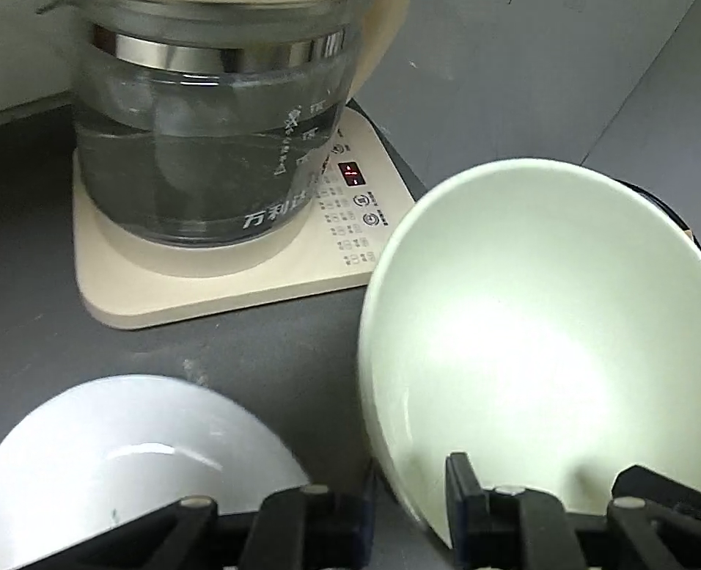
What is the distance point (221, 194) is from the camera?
0.250m

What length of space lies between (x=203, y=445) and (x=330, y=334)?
4.24 inches

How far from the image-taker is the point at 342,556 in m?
0.097

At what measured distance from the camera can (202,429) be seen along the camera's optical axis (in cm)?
25.1

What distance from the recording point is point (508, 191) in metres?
0.178

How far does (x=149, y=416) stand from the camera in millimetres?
248

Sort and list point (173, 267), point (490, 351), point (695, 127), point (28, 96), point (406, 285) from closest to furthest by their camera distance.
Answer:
point (406, 285), point (490, 351), point (173, 267), point (28, 96), point (695, 127)

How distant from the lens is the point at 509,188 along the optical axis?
178 mm

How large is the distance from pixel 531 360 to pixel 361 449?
0.405 feet

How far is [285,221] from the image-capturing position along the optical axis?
0.298 m

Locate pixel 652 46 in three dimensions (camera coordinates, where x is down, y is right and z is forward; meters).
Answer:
(-0.375, 0.441, 0.677)

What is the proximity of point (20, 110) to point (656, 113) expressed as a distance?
84.2cm

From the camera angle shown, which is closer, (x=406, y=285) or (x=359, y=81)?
(x=406, y=285)

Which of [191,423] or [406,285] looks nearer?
[406,285]

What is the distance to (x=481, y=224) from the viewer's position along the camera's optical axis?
7.19 inches

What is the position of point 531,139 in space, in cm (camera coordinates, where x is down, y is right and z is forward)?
(-21.8, 25.9, 74.7)

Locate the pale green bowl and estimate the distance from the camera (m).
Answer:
[557, 353], 0.205 m
